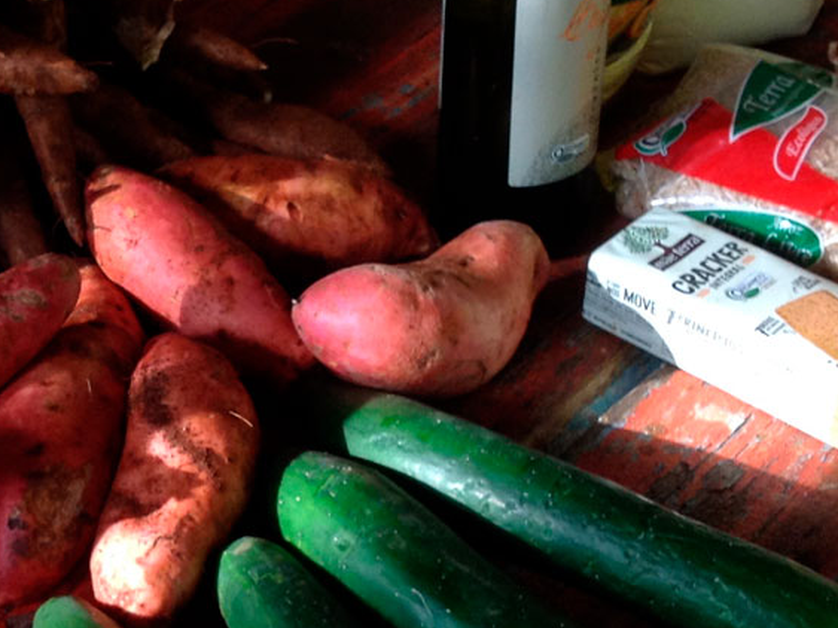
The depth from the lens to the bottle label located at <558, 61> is 888 mm.
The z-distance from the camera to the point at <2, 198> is 913 mm.
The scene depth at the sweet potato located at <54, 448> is 817 mm.
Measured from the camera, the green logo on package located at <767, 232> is 935 mm away.
